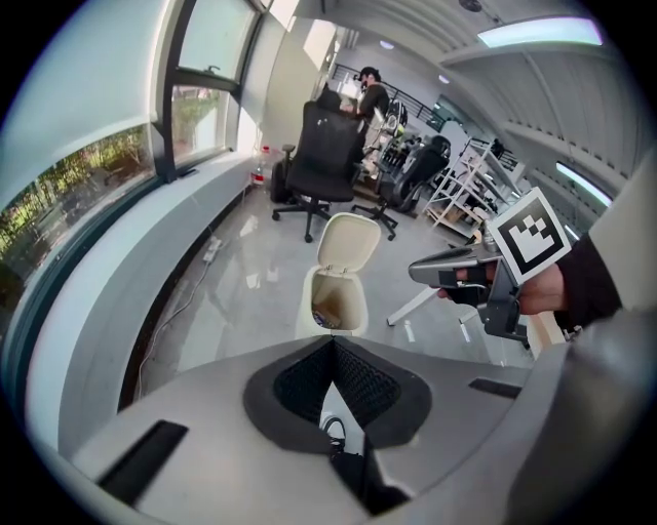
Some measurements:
Q: what is distance of the bin @ x=336, y=301 to the camera
[cm]
A: I'd say 73.3 centimeters.
Q: Figure out whether the spot at pixel x=465, y=322 or the spot at pixel x=369, y=336 is nearer the camera.
A: Looks like the spot at pixel x=369, y=336.
Q: When you look at this picture and think about how far things are from the camera, which would you say is nearer, the spot at pixel x=333, y=238 or the spot at pixel x=419, y=248?
A: Going with the spot at pixel x=333, y=238.
Q: i need the depth for the spot at pixel x=431, y=176
[cm]
A: About 121.6 centimeters from the camera.
Q: What distance is the spot at pixel x=321, y=162 from the camera at in cm?
A: Its depth is about 119.8 centimeters.
Q: From where this photo was taken, how far away is the spot at pixel x=326, y=179 in cm?
A: 112.5 centimeters, roughly.
